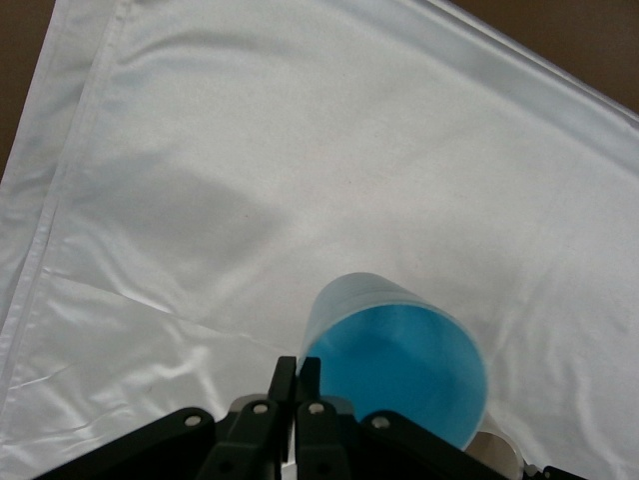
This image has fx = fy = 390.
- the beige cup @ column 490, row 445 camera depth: 26cm
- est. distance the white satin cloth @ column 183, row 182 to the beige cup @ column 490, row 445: 32cm
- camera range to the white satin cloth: 36cm
